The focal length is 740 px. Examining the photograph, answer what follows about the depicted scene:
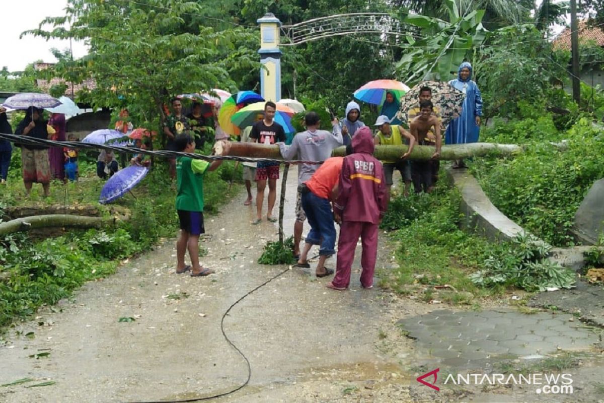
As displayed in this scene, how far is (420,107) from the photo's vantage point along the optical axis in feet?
35.0

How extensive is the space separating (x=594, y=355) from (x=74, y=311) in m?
4.99

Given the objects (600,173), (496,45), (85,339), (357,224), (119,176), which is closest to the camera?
(85,339)

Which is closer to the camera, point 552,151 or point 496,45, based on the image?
point 552,151

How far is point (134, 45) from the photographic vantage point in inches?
493

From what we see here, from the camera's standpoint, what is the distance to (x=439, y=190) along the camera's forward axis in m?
11.4

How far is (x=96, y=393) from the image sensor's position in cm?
516

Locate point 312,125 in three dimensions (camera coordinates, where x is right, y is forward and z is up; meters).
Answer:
(0.13, 8.81, 0.91)

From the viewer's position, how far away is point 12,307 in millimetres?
7266

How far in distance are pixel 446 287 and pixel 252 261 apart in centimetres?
259

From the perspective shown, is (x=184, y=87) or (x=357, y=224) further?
(x=184, y=87)

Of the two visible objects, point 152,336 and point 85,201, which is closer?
point 152,336

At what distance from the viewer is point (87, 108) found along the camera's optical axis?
81.5ft

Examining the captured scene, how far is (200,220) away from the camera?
26.8 ft

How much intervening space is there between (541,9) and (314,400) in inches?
826

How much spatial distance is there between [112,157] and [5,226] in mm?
7784

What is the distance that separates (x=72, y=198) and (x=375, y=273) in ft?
21.3

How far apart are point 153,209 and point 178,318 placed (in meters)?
4.53

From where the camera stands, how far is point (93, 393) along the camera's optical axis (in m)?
5.16

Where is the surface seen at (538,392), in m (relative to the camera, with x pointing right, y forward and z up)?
(1.59, 4.94, -1.28)

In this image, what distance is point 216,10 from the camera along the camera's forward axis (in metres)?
23.4

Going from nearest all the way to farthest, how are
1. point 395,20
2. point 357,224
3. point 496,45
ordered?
point 357,224 → point 496,45 → point 395,20

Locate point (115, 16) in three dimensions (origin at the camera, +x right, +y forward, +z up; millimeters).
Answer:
(-3485, 13703, 3438)
